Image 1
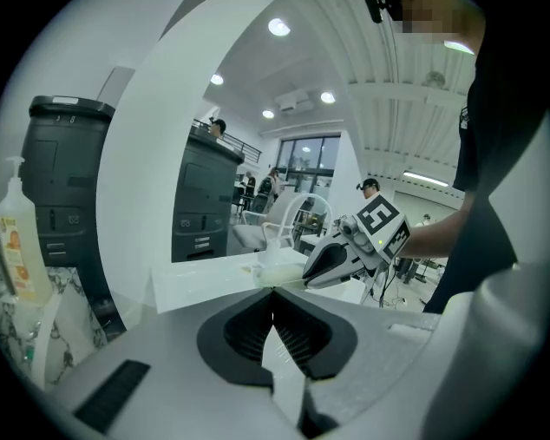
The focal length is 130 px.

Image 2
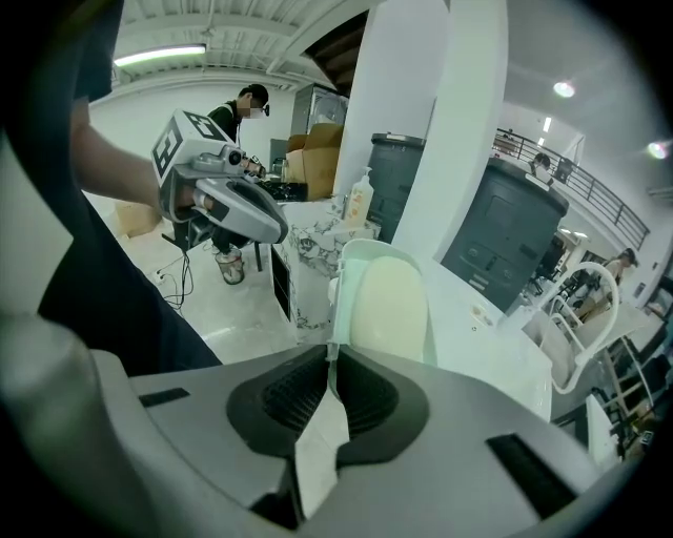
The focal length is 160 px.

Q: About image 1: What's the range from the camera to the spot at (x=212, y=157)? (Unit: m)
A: ~0.640 metres.
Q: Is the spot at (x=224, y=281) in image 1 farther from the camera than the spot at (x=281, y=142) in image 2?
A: No.
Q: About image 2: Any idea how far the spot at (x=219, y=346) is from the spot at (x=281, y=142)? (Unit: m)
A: ~3.521 metres.
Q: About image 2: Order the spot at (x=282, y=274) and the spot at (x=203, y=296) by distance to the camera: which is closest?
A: The spot at (x=282, y=274).
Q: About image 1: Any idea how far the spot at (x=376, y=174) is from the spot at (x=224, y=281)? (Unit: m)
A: ~5.146 metres.
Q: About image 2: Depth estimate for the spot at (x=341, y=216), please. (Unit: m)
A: ~0.887 metres.
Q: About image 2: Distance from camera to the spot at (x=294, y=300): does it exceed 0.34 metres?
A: Yes.
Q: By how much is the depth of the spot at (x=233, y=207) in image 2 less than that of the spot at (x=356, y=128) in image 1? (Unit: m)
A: 1.650 metres.
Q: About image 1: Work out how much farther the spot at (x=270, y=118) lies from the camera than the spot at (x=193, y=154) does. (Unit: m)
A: ~4.900 metres.
